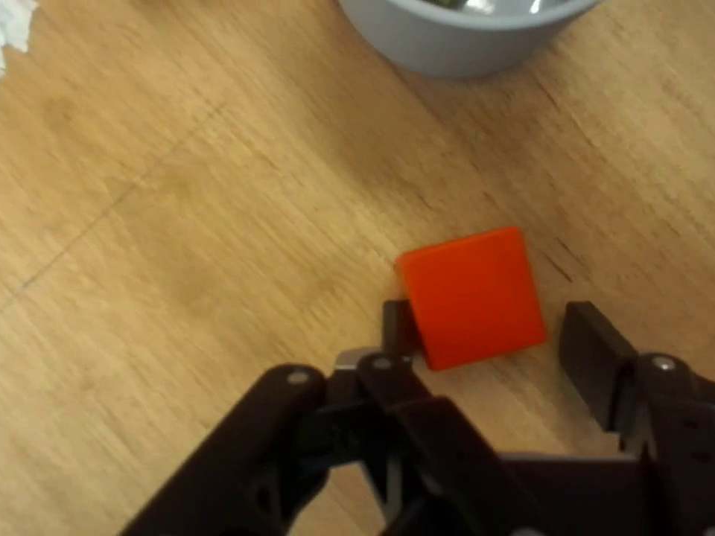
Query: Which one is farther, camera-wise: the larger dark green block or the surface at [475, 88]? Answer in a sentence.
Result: I don't see the larger dark green block anywhere in the frame.
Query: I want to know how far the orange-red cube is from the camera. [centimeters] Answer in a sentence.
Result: It's about 14.1 cm away.
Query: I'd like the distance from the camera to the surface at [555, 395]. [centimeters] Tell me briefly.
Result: Roughly 16.9 cm.
